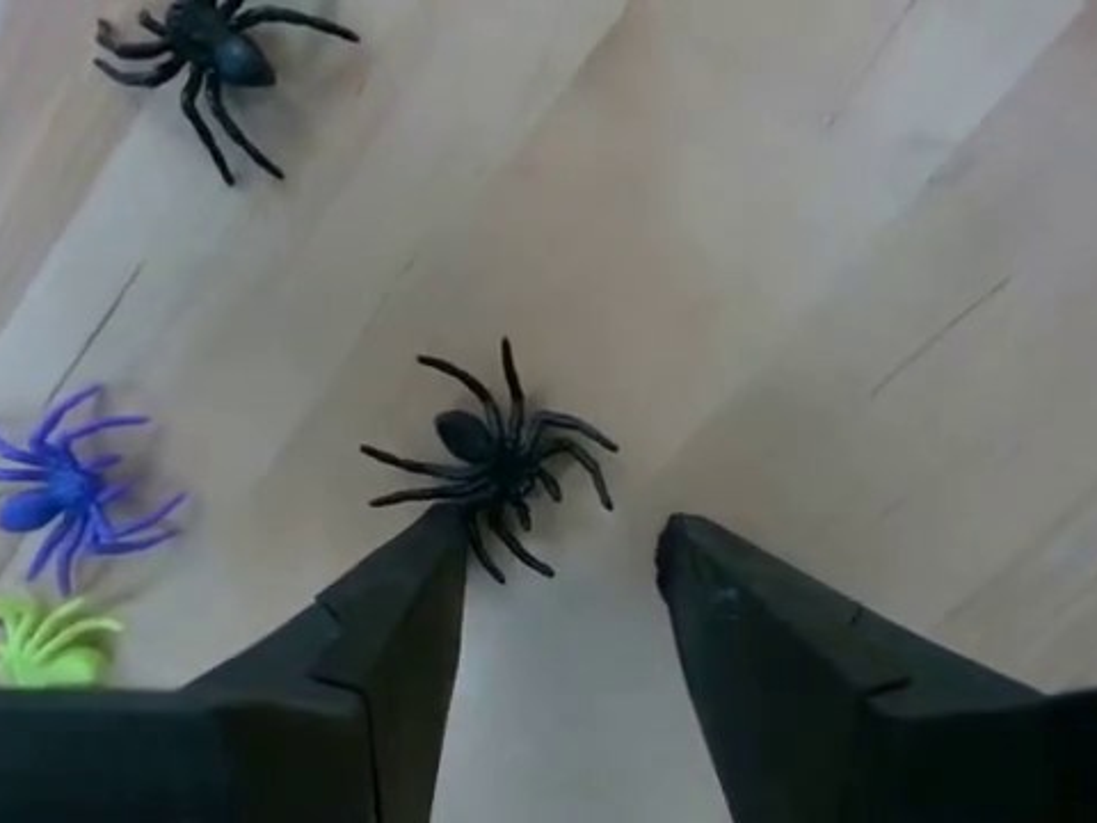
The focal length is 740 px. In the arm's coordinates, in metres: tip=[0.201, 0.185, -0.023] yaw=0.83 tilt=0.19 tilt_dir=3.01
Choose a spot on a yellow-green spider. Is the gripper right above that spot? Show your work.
Yellow-green spider: pixel (26, 636)
Where the gripper would land: (578, 547)
Gap right in the picture ≈ -0.086 m
Gap up in the picture ≈ -0.015 m
Picture right, in the arm's axes = (cos(yaw), sin(yaw)) = (cos(0.83), sin(0.83)) = (0.675, 0.738)
Picture up, in the arm's axes = (-sin(yaw), cos(yaw)) = (-0.738, 0.675)
Move = gap right × picture right + gap up × picture up = -0.086 × (0.675, 0.738) + (-0.015) × (-0.738, 0.675) = (-0.047, -0.074) m
Goal = tip + move = (0.201, 0.185) + (-0.047, -0.074) = (0.154, 0.111) m
Distance to move = √((-0.047)² + (-0.074)²) = 0.088 m
Lined up (within 0.02 m)? 0.088 ≥ 0.02, so no
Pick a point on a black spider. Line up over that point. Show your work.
Black spider: pixel (487, 453)
Where the gripper would land: (578, 547)
Gap right in the picture ≈ -0.013 m
Gap up in the picture ≈ 0.015 m
Picture right, in the arm's axes = (cos(yaw), sin(yaw)) = (cos(0.83), sin(0.83)) = (0.675, 0.738)
Picture up, in the arm's axes = (-sin(yaw), cos(yaw)) = (-0.738, 0.675)
Move = gap right × picture right + gap up × picture up = -0.013 × (0.675, 0.738) + 0.015 × (-0.738, 0.675) = (-0.020, 0.001) m
Goal = tip + move = (0.201, 0.185) + (-0.020, 0.001) = (0.181, 0.186) m
Distance to move = √((-0.020)² + 0.001²) = 0.02002 m
Lined up before the move (within 0.02 m)? 0.02002 ≥ 0.02, so no
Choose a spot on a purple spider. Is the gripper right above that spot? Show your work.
Purple spider: pixel (62, 483)
Where the gripper would land: (578, 547)
Gap right in the picture ≈ -0.076 m
Gap up in the picture ≈ 0.010 m
Picture right, in the arm's axes = (cos(yaw), sin(yaw)) = (cos(0.83), sin(0.83)) = (0.675, 0.738)
Picture up, in the arm's axes = (-sin(yaw), cos(yaw)) = (-0.738, 0.675)
Move = gap right × picture right + gap up × picture up = -0.076 × (0.675, 0.738) + 0.010 × (-0.738, 0.675) = (-0.059, -0.049) m
Goal = tip + move = (0.201, 0.185) + (-0.059, -0.049) = (0.142, 0.136) m
Distance to move = √((-0.059)² + (-0.049)²) = 0.077 m
Lined up (within 0.02 m)? 0.077 ≥ 0.02, so no
